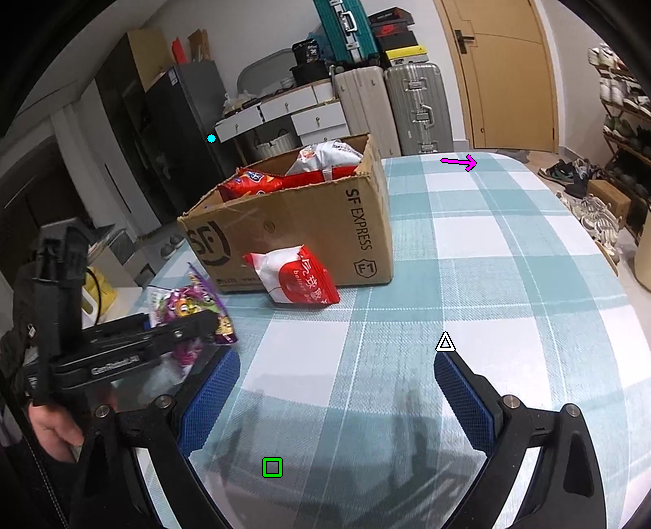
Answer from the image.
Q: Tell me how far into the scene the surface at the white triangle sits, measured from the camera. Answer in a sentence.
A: Looking through the camera, the surface at the white triangle is about 17.8 centimeters away.
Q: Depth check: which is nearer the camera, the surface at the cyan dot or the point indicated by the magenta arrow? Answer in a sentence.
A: Of the surface at the cyan dot and the point indicated by the magenta arrow, the one in front from the camera's view is the point indicated by the magenta arrow.
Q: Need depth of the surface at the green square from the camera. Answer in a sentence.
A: The surface at the green square sits 13.9 centimeters from the camera.
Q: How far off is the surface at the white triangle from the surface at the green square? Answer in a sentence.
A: The estimated distance from the surface at the white triangle to the surface at the green square is 16.3 centimeters.
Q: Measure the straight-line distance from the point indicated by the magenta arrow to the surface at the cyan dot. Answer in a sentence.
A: The 3D distance between the point indicated by the magenta arrow and the surface at the cyan dot comes to 217.1 centimeters.
